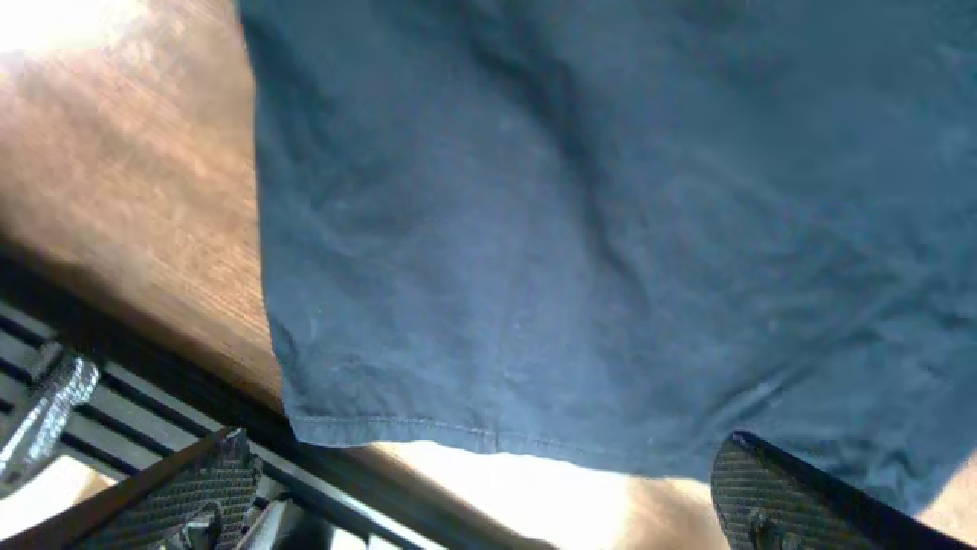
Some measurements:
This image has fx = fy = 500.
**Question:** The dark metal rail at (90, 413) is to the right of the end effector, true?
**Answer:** No

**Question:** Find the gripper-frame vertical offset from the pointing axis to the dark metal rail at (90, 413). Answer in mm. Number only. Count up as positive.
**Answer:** -65

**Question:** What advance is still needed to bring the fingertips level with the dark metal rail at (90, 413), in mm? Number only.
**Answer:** 86

